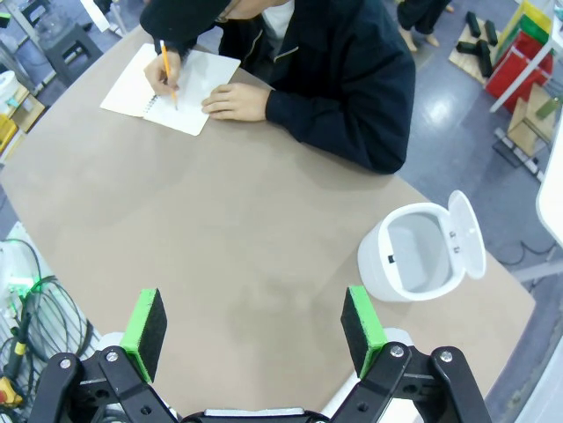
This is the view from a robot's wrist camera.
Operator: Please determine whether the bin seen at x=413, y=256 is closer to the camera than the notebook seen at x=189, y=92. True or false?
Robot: True.
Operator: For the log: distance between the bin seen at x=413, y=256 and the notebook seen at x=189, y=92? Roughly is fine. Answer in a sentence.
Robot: distance from the bin seen at x=413, y=256 to the notebook seen at x=189, y=92 is roughly 557 millimeters
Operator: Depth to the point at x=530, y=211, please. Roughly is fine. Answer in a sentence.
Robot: Measured from the camera, the point at x=530, y=211 is 1485 millimeters away.
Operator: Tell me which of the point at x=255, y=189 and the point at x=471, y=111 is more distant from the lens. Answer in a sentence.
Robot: Between the point at x=255, y=189 and the point at x=471, y=111, the one lying at greater depth is the point at x=471, y=111.
